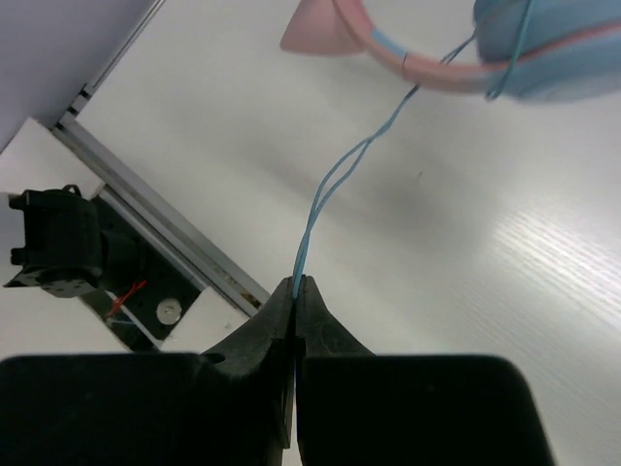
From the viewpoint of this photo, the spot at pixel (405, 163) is 388 mm away.
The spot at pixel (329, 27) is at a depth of 210 mm.
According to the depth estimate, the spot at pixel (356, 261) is 382 mm from the camera.
